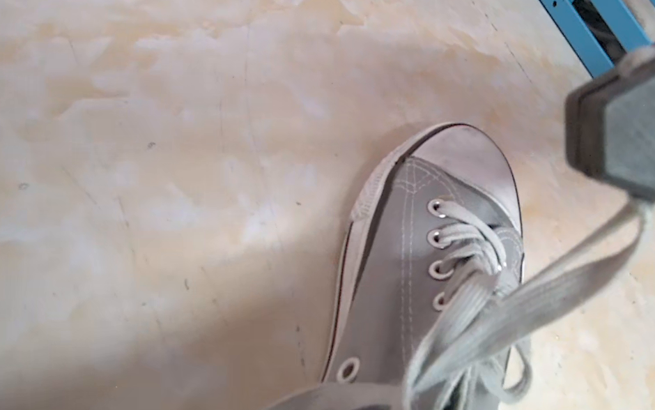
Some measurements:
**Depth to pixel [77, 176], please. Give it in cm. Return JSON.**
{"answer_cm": 19}

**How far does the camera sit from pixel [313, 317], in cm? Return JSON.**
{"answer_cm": 19}

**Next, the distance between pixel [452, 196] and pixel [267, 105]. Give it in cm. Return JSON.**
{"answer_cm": 10}

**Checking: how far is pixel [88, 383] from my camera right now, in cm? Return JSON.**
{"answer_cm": 16}

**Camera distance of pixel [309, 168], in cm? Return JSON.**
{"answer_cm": 23}

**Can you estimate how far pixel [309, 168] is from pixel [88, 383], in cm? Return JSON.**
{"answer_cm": 12}

